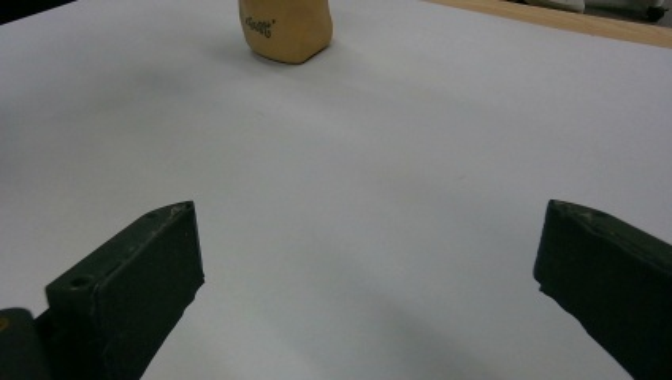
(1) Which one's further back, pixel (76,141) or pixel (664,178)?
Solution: Pixel (76,141).
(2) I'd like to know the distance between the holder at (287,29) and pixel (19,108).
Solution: Approx. 0.244 m.
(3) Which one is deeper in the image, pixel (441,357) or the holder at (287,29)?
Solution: The holder at (287,29).
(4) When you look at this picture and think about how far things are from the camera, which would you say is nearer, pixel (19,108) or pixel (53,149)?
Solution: Pixel (53,149).
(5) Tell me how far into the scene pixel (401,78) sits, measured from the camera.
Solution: Approx. 0.279 m.
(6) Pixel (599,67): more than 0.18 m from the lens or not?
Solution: Yes.
